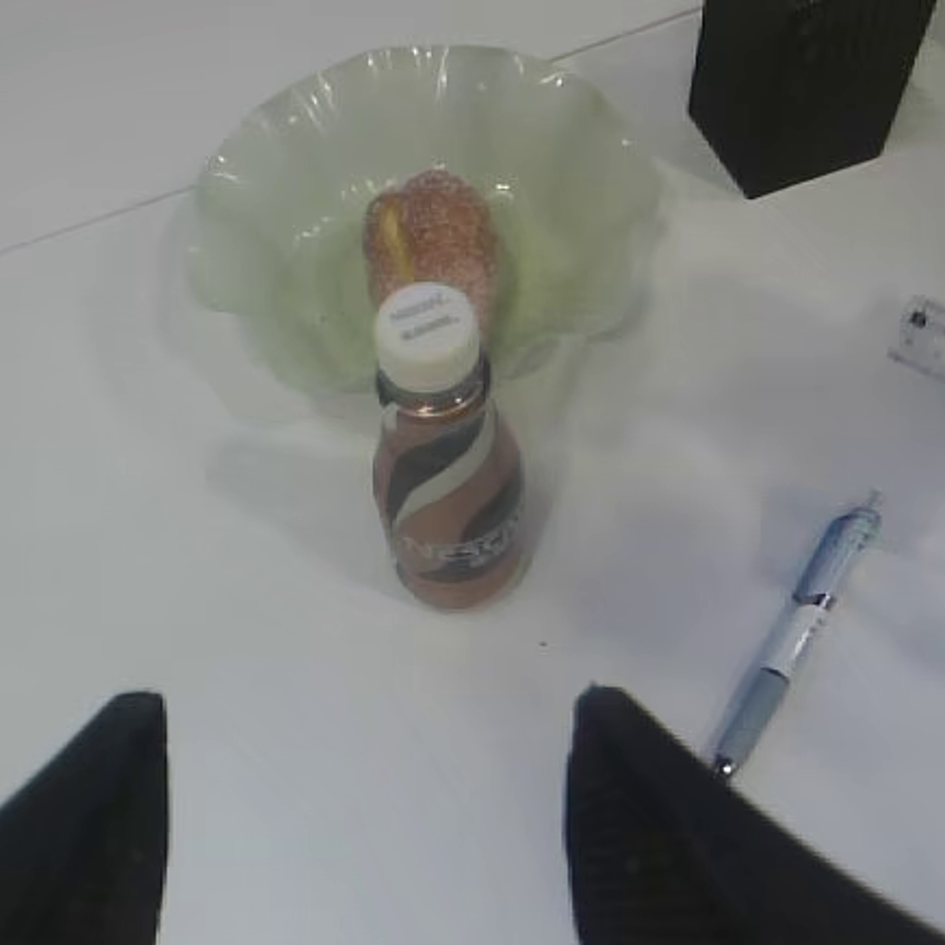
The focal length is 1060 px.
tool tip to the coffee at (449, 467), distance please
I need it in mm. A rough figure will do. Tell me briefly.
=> The coffee at (449, 467) is 241 millimeters away.
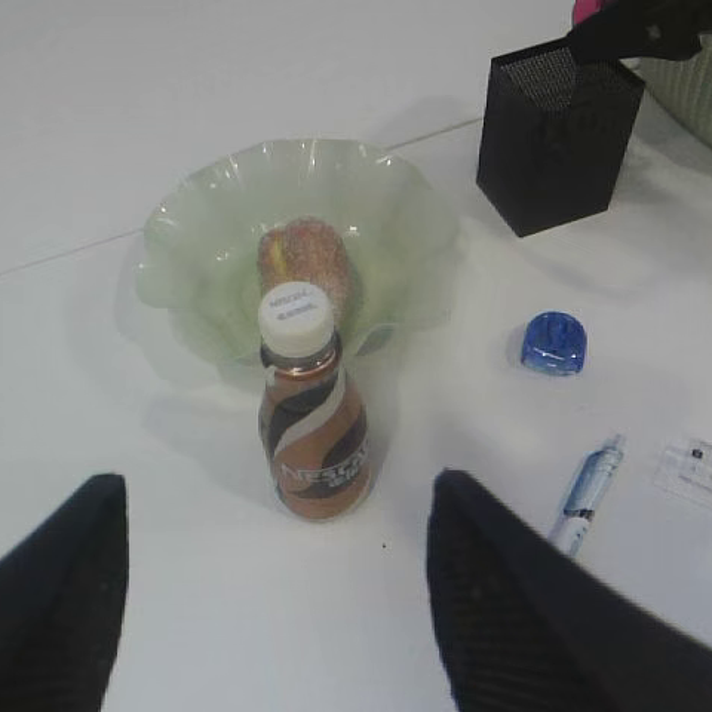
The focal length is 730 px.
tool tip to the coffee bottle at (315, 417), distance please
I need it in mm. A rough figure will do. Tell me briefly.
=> The coffee bottle at (315, 417) is 224 millimeters away.
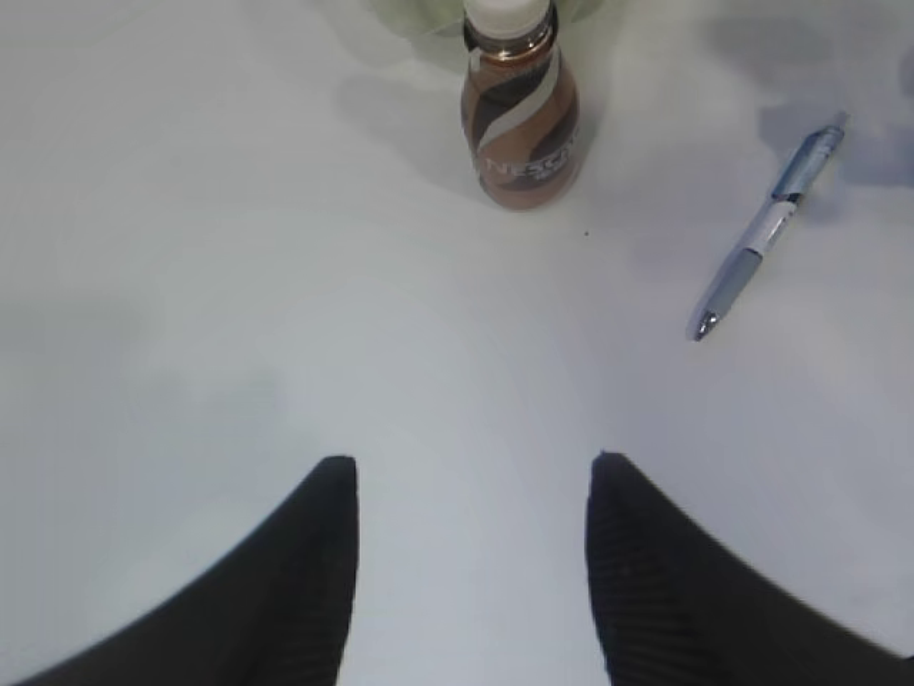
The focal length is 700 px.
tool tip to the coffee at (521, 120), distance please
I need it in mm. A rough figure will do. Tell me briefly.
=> The coffee at (521, 120) is 226 millimeters away.
